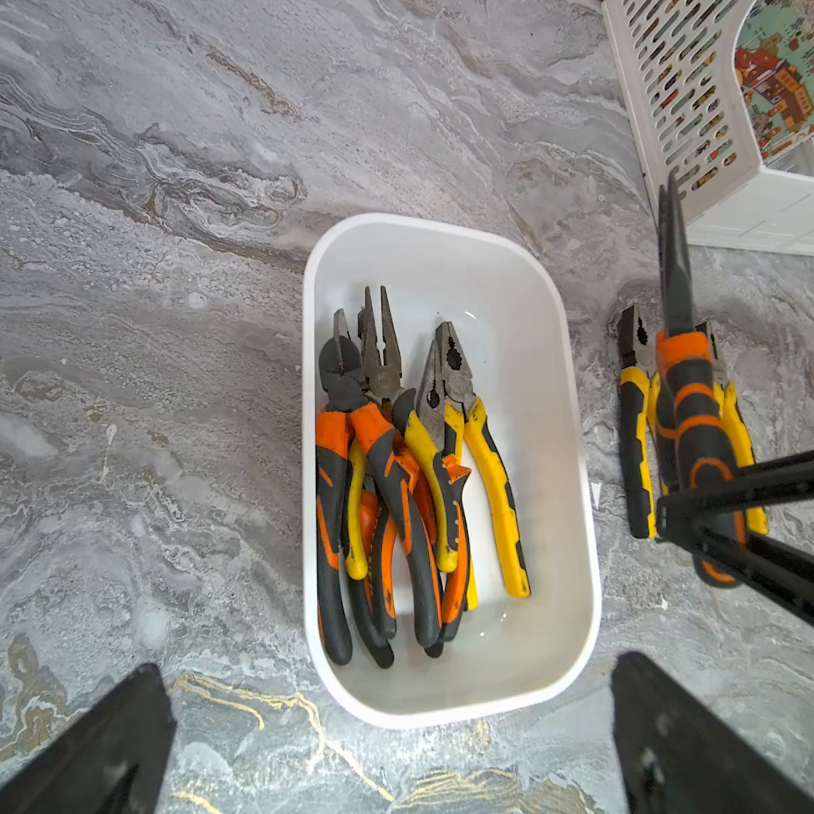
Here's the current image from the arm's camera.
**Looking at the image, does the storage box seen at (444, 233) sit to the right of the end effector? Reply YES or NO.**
YES

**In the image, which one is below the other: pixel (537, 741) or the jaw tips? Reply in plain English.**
Pixel (537, 741) appears below the jaw tips in the image.

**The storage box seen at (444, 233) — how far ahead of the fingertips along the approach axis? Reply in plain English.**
The storage box seen at (444, 233) lies ahead of the gripper tips, along the gripper axis, by 22.2 cm.

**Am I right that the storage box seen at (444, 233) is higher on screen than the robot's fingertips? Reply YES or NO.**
YES.

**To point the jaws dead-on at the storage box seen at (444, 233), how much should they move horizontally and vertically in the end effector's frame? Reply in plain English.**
The alignment correction needed for the storage box seen at (444, 233) in the tool frame is 3.1 cm to the right and 5.7 cm up.

